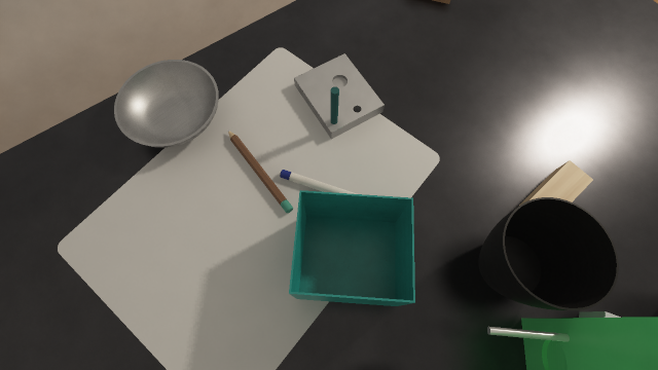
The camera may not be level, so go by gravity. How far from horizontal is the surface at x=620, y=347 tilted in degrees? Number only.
90
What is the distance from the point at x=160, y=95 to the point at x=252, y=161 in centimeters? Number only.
15.3
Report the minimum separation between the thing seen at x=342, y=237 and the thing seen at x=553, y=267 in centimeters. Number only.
7.0
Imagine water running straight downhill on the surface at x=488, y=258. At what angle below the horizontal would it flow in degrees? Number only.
81
